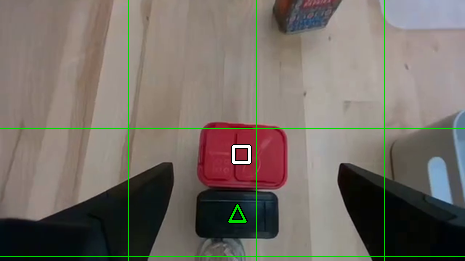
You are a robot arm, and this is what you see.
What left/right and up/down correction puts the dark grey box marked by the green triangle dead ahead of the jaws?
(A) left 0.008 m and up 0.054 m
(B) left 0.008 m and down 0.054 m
B

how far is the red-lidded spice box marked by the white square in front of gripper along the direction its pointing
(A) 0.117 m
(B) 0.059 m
B

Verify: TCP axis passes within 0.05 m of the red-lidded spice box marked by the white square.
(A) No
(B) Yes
B

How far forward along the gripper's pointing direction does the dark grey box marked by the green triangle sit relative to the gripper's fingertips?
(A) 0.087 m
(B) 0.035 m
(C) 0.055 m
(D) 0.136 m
B

